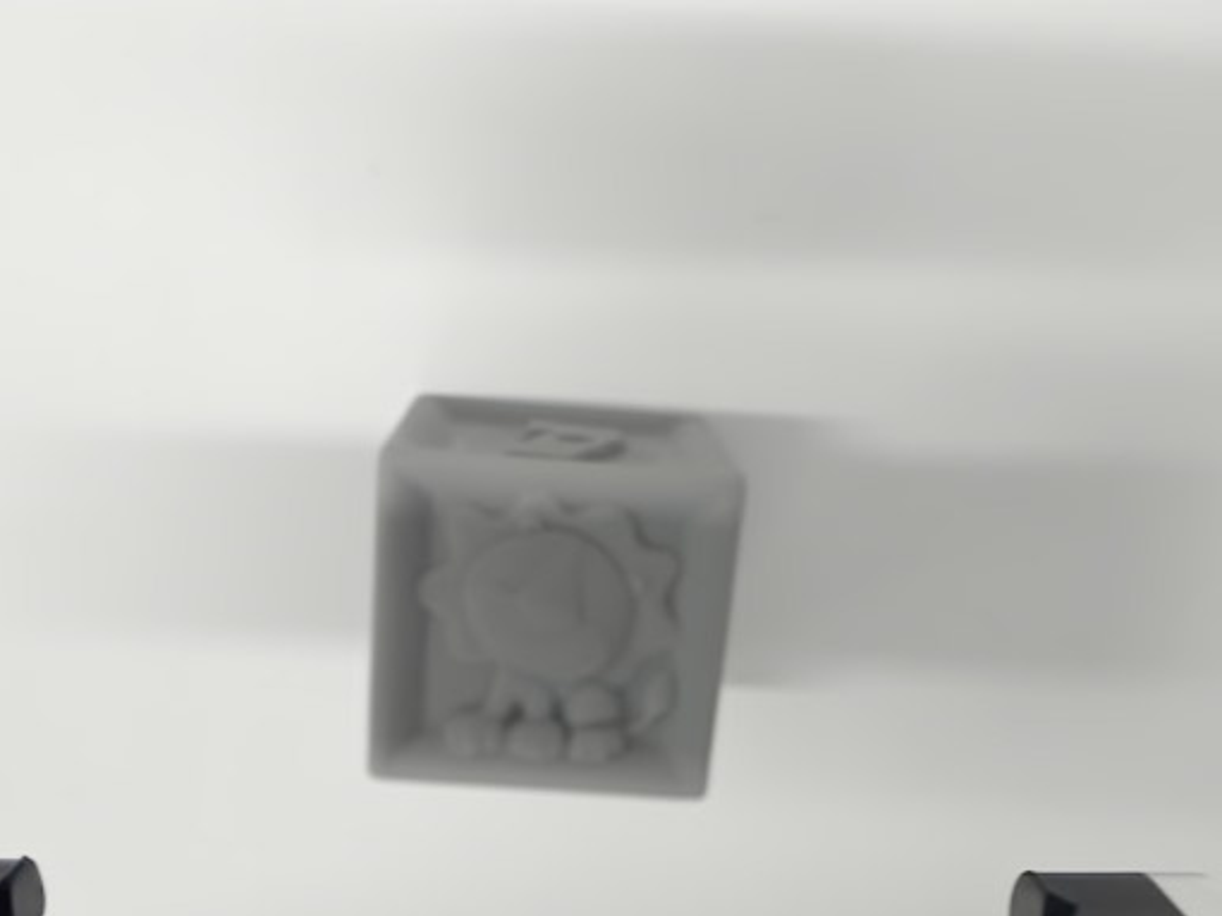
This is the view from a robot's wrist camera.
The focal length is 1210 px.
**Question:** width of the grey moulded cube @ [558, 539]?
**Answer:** To fit around the grey moulded cube @ [558, 539], the fingers should spread 5.3 centimetres.

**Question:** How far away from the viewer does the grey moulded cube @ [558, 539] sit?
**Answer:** The camera sees the grey moulded cube @ [558, 539] at a depth of 18.1 centimetres.

